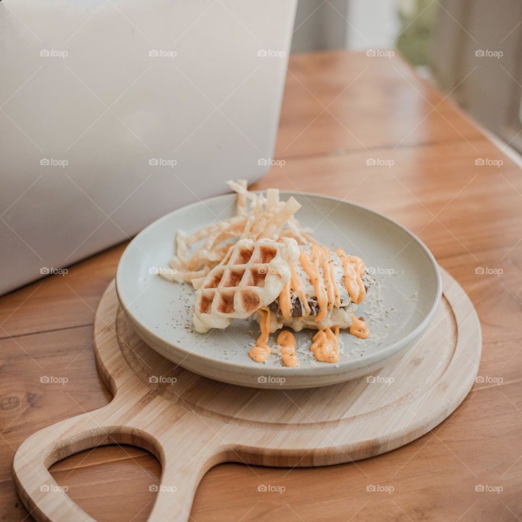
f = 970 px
- the food on plate at (271, 279) to the waffle at (244, 281) straight line: 0.021 metres.
- the white ceramic plate at (233, 343) tip-to-tip length: 0.226 metres.
- width across the food on plate at (271, 279): 0.144 metres.
